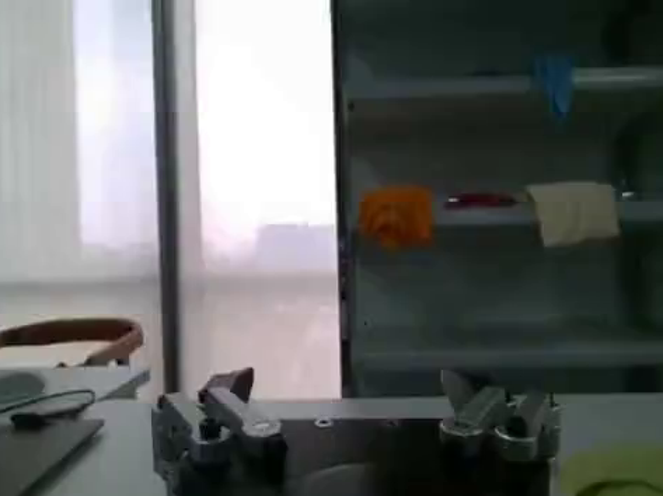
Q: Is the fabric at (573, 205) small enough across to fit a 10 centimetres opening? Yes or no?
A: No
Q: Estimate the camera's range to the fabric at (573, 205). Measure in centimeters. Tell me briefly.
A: 115.7 centimetres from the camera.
